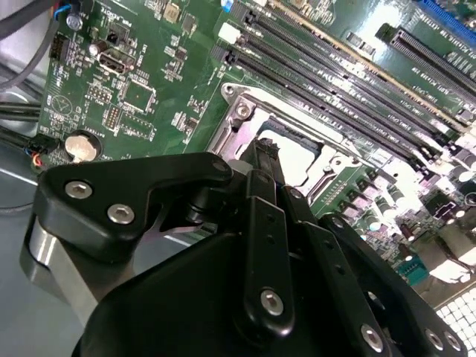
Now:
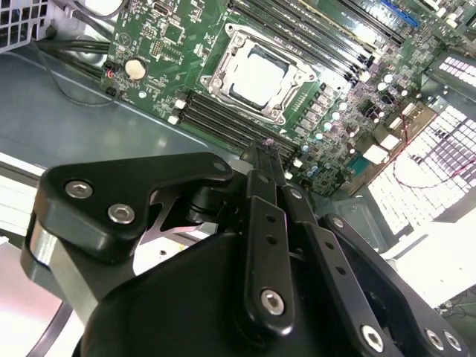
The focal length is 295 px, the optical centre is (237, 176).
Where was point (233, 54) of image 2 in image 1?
[234, 129]
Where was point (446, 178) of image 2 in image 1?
out of view
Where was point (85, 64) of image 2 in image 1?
[11, 133]
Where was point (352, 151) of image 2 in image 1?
[408, 258]
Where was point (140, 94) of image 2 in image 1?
hidden
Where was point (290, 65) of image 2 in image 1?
[324, 145]
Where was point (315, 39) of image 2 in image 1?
[367, 107]
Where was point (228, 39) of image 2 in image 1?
[226, 107]
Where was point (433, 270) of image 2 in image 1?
out of view
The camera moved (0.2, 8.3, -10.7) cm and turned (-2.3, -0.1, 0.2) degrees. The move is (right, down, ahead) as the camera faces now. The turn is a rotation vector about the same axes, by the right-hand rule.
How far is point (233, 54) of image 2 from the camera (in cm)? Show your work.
Match in image 1: (234, 129)
Lens distortion: small
With the camera's turn undone = (234, 129) rotated by (2.3, 0.1, -0.2) degrees = (234, 117)
Shift in y = 117 - 54 = 63 px
Pixels from centre = 117 - 176 = -59 px
Depth = (focal length × move down - pixels from centre × move ahead) / shift = (295 × 8.3 - (-59) × (-10.7)) / 63 = (2448.5 - 631.3) / 63 = 1817.2 / 63 = 28.8 cm
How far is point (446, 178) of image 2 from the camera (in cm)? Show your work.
Match in image 1: out of view, so can't triangulate
Depth by eye ≈ 24.7 cm
